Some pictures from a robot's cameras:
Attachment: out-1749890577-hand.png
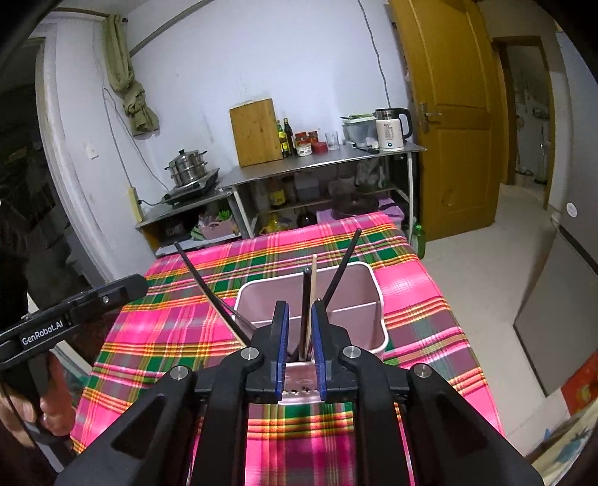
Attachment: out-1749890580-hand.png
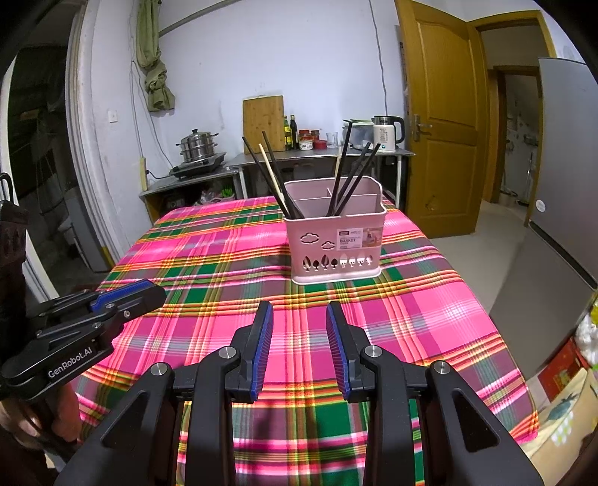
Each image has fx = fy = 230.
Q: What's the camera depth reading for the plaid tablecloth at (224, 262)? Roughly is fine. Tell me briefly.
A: 44 cm or so.
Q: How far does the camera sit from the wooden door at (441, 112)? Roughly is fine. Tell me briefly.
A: About 116 cm from the camera.
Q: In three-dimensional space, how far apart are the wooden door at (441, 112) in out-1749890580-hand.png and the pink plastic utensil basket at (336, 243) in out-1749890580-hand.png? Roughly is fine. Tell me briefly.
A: Straight line: 159 cm.
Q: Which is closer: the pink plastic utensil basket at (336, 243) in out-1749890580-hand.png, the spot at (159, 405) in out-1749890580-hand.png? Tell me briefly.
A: Pretty sure it's the spot at (159, 405) in out-1749890580-hand.png.
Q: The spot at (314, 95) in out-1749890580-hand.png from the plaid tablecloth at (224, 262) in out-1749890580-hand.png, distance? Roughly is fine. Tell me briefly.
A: Roughly 159 cm.
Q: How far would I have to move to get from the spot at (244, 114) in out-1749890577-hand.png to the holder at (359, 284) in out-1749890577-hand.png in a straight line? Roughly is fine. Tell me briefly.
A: approx 151 cm
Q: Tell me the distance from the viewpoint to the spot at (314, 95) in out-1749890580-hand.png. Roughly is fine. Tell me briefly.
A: Depth: 145 cm.
